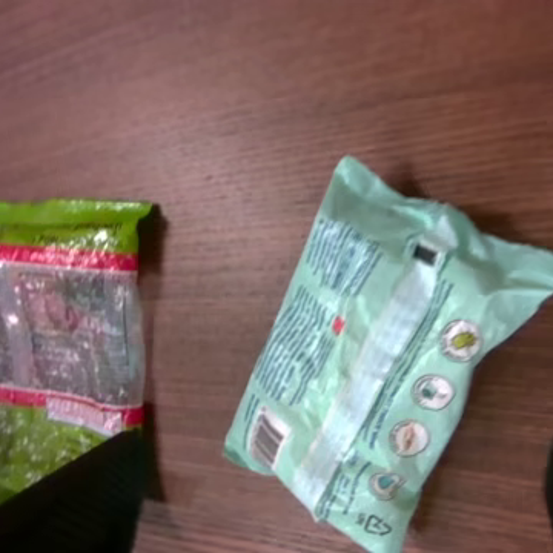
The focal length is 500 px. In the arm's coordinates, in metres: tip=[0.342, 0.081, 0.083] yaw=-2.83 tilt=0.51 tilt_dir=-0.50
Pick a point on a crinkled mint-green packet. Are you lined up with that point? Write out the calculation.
Crinkled mint-green packet: at (417, 291)
Spot straight below the gripper: (419, 376)
Error right in the picture ≈ -0.002 m
Error up in the picture ≈ 0.026 m
Picture right, in the arm's axes = (cos(yaw), sin(yaw)) = (cos(-2.83), sin(-2.83)) = (-0.952, -0.307)
Picture up, in the arm's axes = (-sin(yaw), cos(yaw)) = (0.307, -0.952)
Move = error right × picture right + error up × picture up = -0.002 × (-0.952, -0.307) + 0.026 × (0.307, -0.952) = (0.010, -0.024) m
Goal = tip + move = (0.342, 0.081) + (0.010, -0.024) = (0.352, 0.057) m
Distance to move = √(0.010² + (-0.024)²) = 0.026 m
Lined up (within 0.02 m)? 0.026 ≥ 0.02, so no
